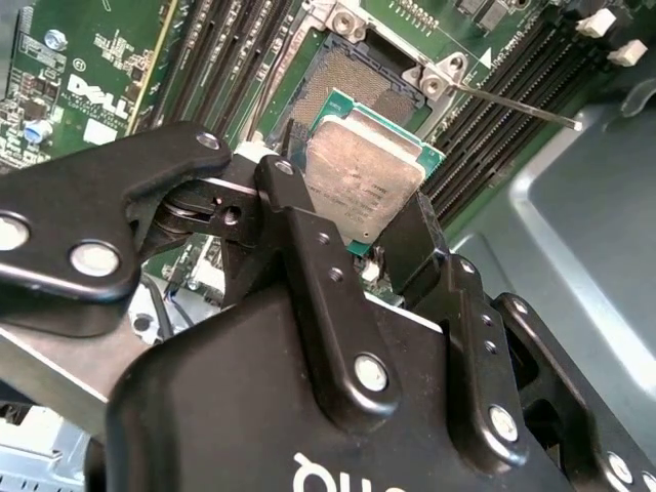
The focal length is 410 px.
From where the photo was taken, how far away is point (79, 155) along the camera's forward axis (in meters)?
0.078

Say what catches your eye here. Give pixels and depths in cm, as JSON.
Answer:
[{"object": "socket", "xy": [354, 86], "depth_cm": 18.1}]

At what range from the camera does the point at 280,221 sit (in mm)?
94

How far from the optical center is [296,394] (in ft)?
0.211

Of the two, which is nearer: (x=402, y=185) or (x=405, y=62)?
(x=402, y=185)

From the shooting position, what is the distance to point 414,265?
13.6 centimetres

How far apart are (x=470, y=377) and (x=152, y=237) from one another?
7.9 cm

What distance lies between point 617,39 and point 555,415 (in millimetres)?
148

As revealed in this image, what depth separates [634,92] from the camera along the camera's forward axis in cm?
16.9

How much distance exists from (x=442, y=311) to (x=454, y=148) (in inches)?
4.72

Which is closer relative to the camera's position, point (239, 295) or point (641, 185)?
point (239, 295)

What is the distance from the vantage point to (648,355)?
0.417 ft

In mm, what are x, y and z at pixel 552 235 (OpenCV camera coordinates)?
(101, -4, 180)

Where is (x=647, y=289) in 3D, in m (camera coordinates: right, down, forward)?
(0.109, 0.015, 0.136)

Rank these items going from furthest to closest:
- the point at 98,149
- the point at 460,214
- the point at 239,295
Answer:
the point at 460,214
the point at 239,295
the point at 98,149

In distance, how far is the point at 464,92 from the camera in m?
0.186

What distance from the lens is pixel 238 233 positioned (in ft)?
0.370

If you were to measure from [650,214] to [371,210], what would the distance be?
10.2cm
